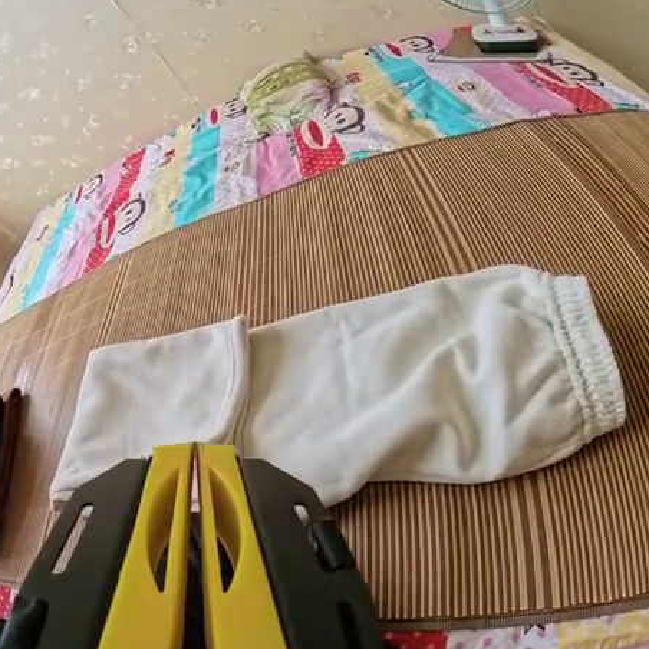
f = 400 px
Which is nearer to us in this shot, the spot at pixel (490,220) or the spot at pixel (148,231)?
The spot at pixel (490,220)
Depth reading at the spot at pixel (204,430)?
0.502 meters
Please determine how far apart the spot at pixel (121,358) and the spot at pixel (490,220) are.
0.652 meters
Which is the more distant of the spot at pixel (155,305) and the spot at pixel (368,264)?
The spot at pixel (155,305)
How far is the spot at pixel (121,358) from where the picture was taken?
0.618 meters
The spot at pixel (39,524) — depth?
0.525 meters
Estimate the distance that separates the spot at pixel (148,231) and the spot at pixel (204,430).
0.763 meters
